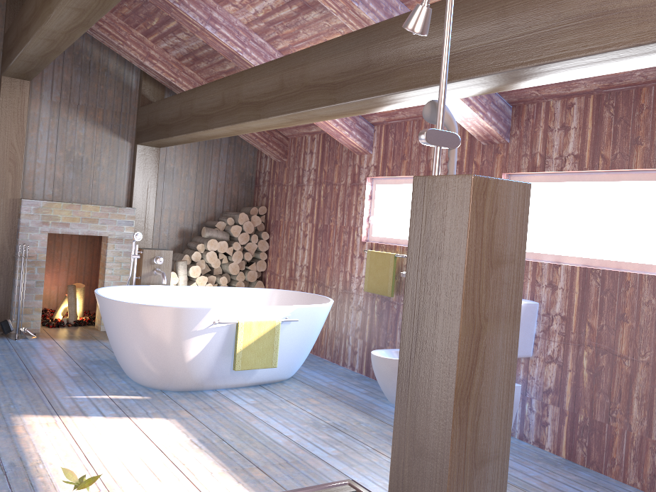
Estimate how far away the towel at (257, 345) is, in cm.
458.4
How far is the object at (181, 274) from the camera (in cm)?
669.2
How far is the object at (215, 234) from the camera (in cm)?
695.3
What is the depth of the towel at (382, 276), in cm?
530.5
